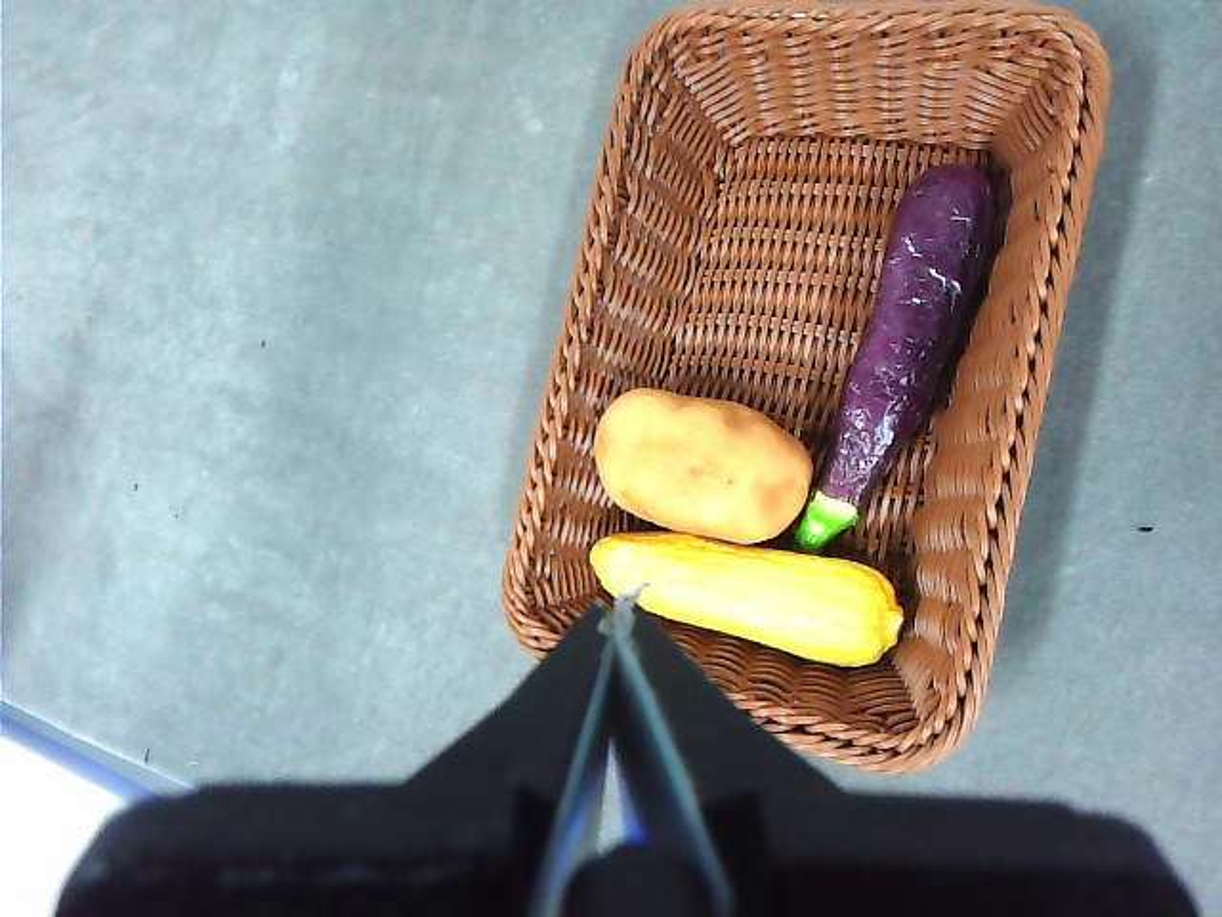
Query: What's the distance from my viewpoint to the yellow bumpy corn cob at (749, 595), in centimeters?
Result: approximately 34.5 centimeters
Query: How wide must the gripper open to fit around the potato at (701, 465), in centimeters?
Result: approximately 5.6 centimeters
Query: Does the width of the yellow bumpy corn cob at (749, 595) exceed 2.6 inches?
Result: no
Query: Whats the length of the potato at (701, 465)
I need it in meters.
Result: approximately 0.089 meters
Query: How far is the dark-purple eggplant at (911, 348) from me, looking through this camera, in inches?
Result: approximately 13.4 inches
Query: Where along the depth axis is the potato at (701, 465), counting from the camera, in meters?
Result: approximately 0.338 meters
